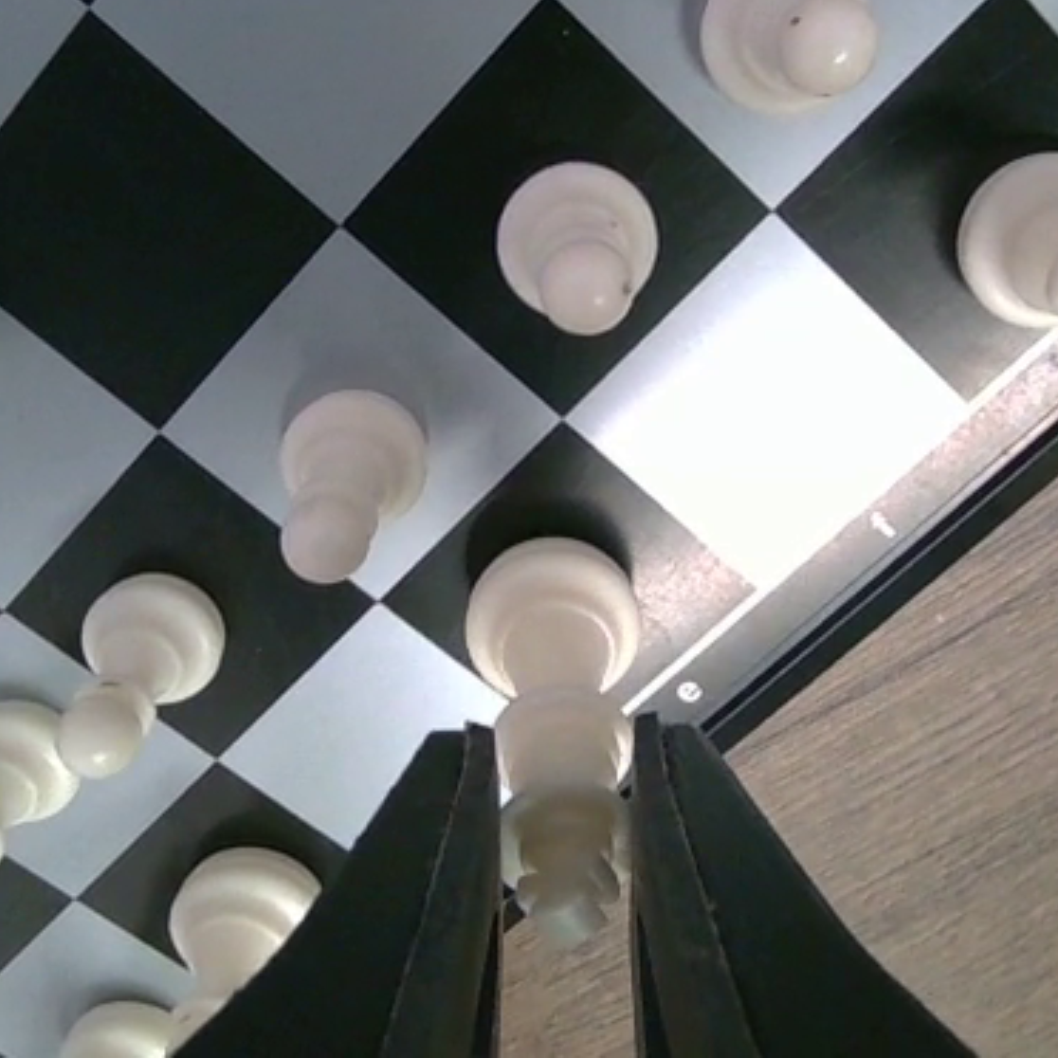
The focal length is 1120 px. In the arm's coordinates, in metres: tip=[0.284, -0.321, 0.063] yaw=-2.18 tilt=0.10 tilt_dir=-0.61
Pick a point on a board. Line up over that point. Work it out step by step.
Board: at (166, 27)
Going straight down, the gripper lands at: (567, 791)
Offset right in the image ≈ -0.038 m
Offset up in the image ≈ 0.063 m
Image right, in the arm's axes = (cos(yaw), sin(yaw)) = (cos(-2.18), sin(-2.18)) = (-0.572, -0.820)
Image up, in the arm's axes = (-sin(yaw), cos(yaw)) = (0.820, -0.572)
Move = offset right * image right + offset up * image up = -0.038 * (-0.572, -0.820) + 0.063 * (0.820, -0.572) = (0.073, -0.005) m
Goal = tip + move = (0.284, -0.321) + (0.073, -0.005) = (0.357, -0.326) m
Distance to move = sqrt(0.073^2 + (-0.005)^2) = 0.073 m
Lined up already (within 0.02 m)? 0.073 >= 0.02, so no
